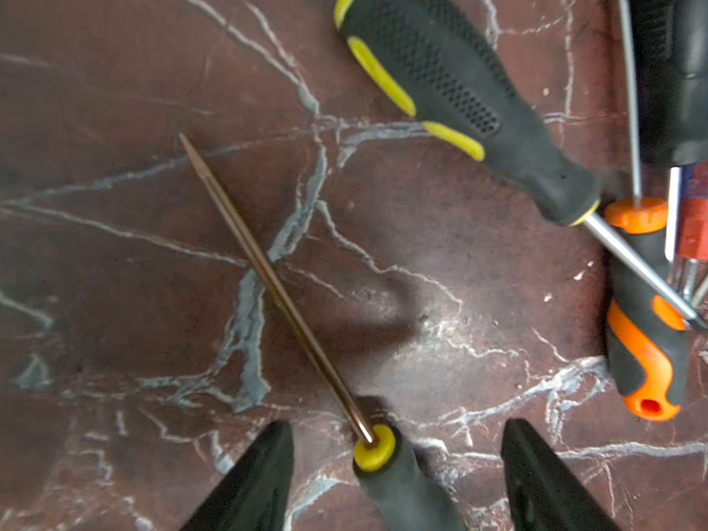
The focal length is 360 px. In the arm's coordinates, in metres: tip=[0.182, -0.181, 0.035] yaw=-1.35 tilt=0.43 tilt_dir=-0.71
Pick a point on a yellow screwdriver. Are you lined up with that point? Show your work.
Yellow screwdriver: at (417, 44)
Going straight down, the gripper lands at: (371, 380)
Error right in the picture ~ 0.005 m
Error up in the picture ~ 0.091 m
Picture right, in the arm's axes = (cos(yaw), sin(yaw)) = (cos(-1.35), sin(-1.35)) = (0.219, -0.976)
Picture up, in the arm's axes = (-sin(yaw), cos(yaw)) = (0.976, 0.219)
Move = error right * picture right + error up * picture up = 0.005 * (0.219, -0.976) + 0.091 * (0.976, 0.219) = (0.090, 0.015) m
Target = tip + move = (0.182, -0.181) + (0.090, 0.015) = (0.272, -0.166) m
Distance to move = sqrt(0.090**2 + 0.015**2) = 0.091 m
Lined up (within 0.02 m)? 0.091 >= 0.02, so no
